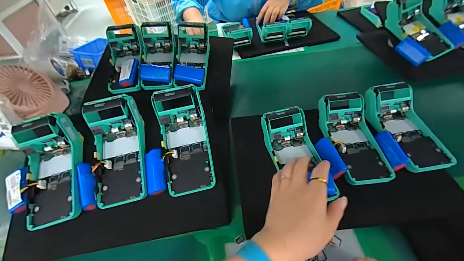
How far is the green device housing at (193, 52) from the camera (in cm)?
51.6
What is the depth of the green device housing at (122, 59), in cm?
51.7
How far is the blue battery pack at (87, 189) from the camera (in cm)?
32.9
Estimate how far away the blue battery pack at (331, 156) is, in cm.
36.6
